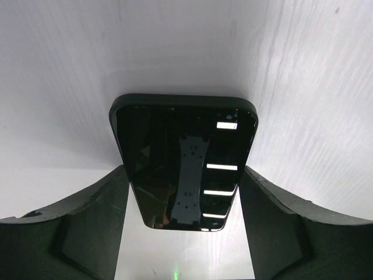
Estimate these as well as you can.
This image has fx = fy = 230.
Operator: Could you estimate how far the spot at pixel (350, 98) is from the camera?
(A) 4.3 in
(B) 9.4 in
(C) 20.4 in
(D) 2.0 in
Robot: (A) 4.3 in
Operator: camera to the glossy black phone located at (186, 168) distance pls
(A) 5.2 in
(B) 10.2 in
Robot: (A) 5.2 in
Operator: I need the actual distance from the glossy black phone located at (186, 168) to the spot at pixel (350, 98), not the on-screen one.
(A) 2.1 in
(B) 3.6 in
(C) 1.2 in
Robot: (B) 3.6 in
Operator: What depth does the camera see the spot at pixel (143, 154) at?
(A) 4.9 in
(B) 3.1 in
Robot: (A) 4.9 in
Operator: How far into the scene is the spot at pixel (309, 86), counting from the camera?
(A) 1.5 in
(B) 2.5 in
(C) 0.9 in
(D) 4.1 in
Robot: (D) 4.1 in
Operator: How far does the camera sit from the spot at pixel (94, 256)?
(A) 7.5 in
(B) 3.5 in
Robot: (B) 3.5 in
